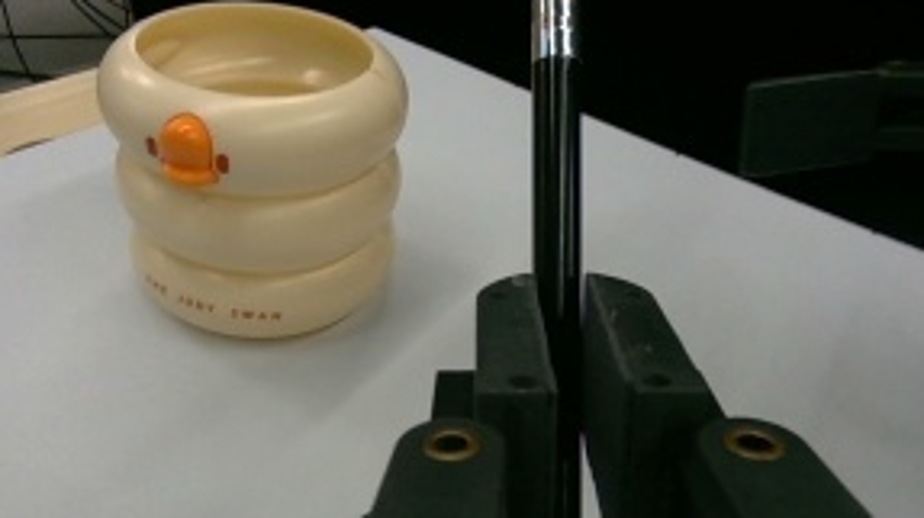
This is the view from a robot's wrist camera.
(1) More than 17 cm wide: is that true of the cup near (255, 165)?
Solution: No.
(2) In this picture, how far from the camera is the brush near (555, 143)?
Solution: Somewhere near 9.2 cm.
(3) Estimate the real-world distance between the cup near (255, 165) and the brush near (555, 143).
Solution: It's about 14.8 cm.
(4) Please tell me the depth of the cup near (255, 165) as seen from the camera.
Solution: 21.4 cm or so.
